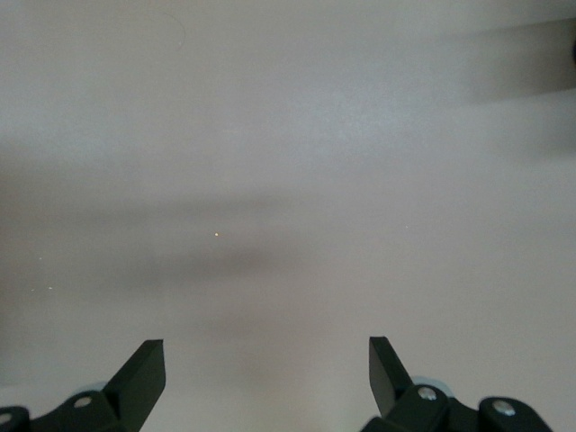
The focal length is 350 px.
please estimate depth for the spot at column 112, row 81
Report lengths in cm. 53.9 centimetres
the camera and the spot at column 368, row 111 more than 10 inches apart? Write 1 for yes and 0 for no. 1
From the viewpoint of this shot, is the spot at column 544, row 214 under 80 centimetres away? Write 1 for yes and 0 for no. 1
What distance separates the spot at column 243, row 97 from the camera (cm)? 53.6 centimetres
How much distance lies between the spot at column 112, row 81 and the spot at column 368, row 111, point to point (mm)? 401 millimetres
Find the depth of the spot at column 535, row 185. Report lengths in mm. 542 millimetres
